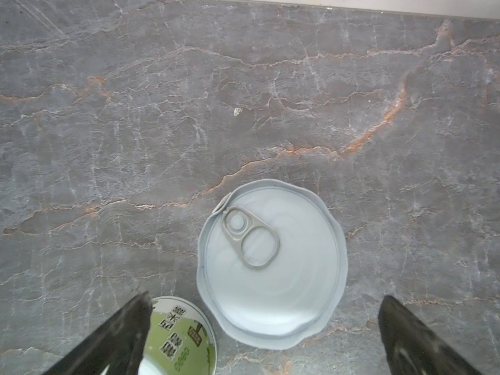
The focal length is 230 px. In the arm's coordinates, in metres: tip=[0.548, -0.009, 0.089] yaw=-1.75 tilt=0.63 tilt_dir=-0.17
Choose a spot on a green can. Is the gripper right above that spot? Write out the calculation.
Green can: pixel (183, 337)
Where the gripper would land: (261, 289)
Error right in the picture: about -0.047 m
Error up in the picture: about -0.034 m
Picture right, in the arm's axes = (cos(yaw), sin(yaw)) = (cos(-1.75), sin(-1.75)) = (-0.178, -0.984)
Picture up, in the arm's axes = (-sin(yaw), cos(yaw)) = (0.984, -0.178)
Move = error right * picture right + error up * picture up = -0.047 * (-0.178, -0.984) + (-0.034) * (0.984, -0.178) = (-0.025, 0.052) m
Goal = tip + move = (0.548, -0.009) + (-0.025, 0.052) = (0.523, 0.043) m
Distance to move = sqrt((-0.025)^2 + 0.052^2) = 0.058 m
Lined up (within 0.02 m)? 0.058 >= 0.02, so no
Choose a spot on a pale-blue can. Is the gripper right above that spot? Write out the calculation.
Pale-blue can: pixel (272, 266)
Where the gripper would land: (261, 289)
Error right in the picture: about 0.005 m
Error up in the picture: about 0.010 m
Picture right, in the arm's axes = (cos(yaw), sin(yaw)) = (cos(-1.75), sin(-1.75)) = (-0.178, -0.984)
Picture up, in the arm's axes = (-sin(yaw), cos(yaw)) = (0.984, -0.178)
Move = error right * picture right + error up * picture up = 0.005 * (-0.178, -0.984) + 0.010 * (0.984, -0.178) = (0.009, -0.007) m
Goal = tip + move = (0.548, -0.009) + (0.009, -0.007) = (0.557, -0.016) m
Distance to move = sqrt(0.009^2 + (-0.007)^2) = 0.011 m
Lined up (within 0.02 m)? 0.011 < 0.02, so yes
